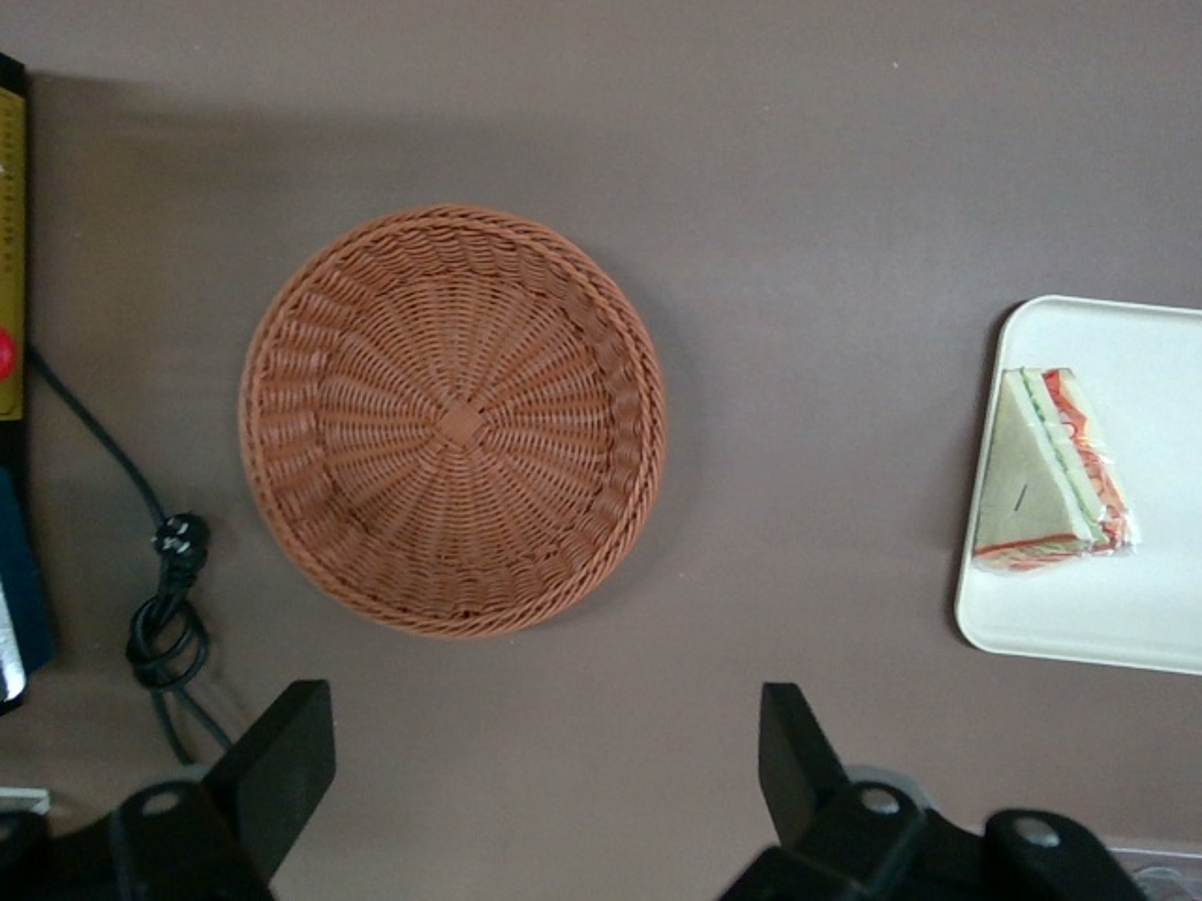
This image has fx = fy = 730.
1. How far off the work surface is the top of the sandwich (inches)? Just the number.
4.2
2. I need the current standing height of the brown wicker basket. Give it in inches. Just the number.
2.3
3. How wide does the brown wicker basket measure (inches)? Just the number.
11.4
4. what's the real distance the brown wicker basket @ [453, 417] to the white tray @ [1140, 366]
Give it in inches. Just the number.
19.8
